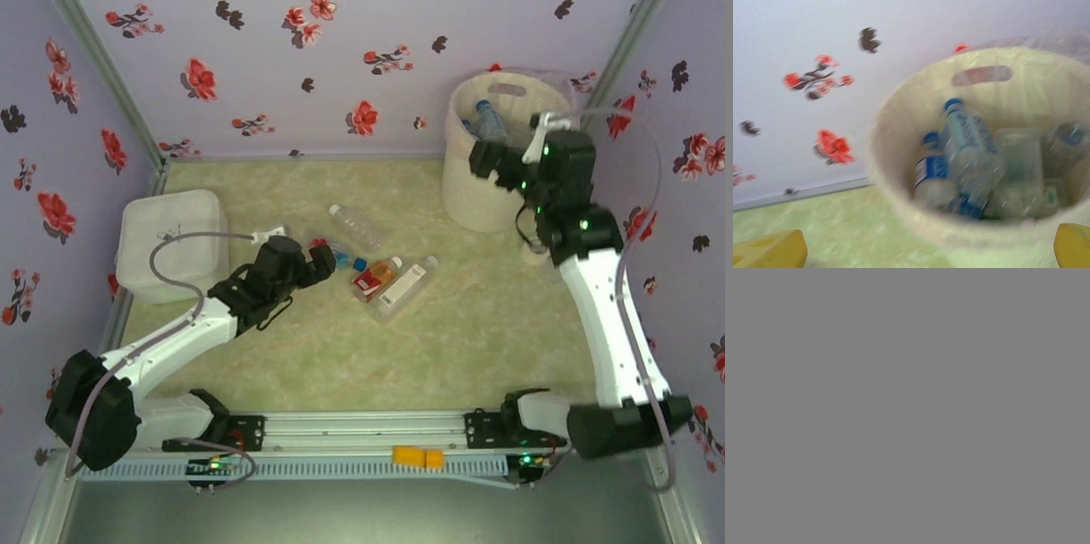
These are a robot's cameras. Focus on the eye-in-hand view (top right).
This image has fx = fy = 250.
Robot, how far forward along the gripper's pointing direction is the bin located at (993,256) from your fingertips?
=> 11.3 centimetres
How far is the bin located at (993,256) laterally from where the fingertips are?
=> 6.9 centimetres to the right
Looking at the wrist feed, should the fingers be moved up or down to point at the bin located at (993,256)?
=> down
